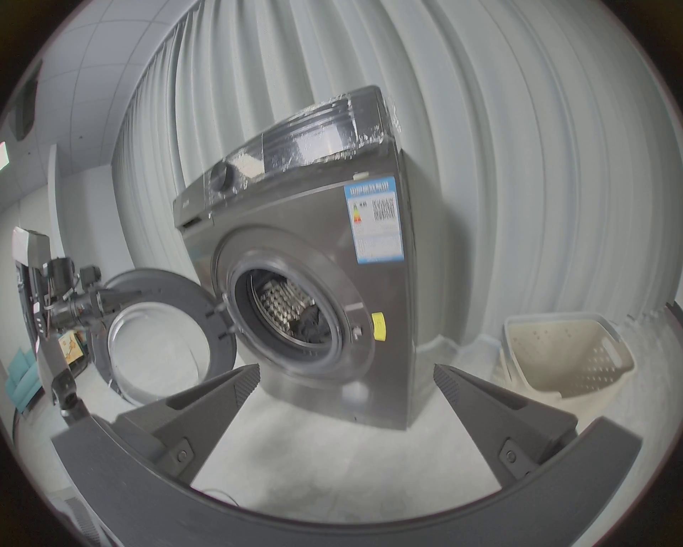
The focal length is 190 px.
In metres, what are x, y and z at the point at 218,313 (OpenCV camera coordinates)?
(-0.341, 0.114, 0.446)

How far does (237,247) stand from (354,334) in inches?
11.95

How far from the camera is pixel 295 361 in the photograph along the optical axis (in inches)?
18.77

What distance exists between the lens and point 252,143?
249 millimetres

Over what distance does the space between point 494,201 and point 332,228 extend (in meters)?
0.631

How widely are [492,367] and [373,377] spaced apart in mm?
606

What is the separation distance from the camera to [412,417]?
0.512m

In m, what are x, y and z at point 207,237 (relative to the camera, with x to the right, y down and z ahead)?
(-0.322, -0.083, 0.379)

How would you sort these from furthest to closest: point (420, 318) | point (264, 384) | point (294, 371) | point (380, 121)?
point (420, 318) > point (264, 384) > point (294, 371) > point (380, 121)

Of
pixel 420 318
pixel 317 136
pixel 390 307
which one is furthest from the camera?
pixel 420 318

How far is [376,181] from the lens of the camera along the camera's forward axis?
0.214 metres

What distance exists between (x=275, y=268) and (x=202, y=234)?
0.234 meters

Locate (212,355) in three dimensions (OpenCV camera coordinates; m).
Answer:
(-0.373, 0.242, 0.440)

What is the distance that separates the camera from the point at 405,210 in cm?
22.7

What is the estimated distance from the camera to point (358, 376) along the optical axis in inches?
15.52

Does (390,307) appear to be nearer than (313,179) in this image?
No

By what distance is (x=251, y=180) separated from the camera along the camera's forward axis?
263mm

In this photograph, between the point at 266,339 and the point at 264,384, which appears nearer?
the point at 266,339

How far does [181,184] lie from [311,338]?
131.4 cm

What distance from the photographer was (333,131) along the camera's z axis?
200mm

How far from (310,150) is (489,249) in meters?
0.695

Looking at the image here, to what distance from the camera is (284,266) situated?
33.5cm
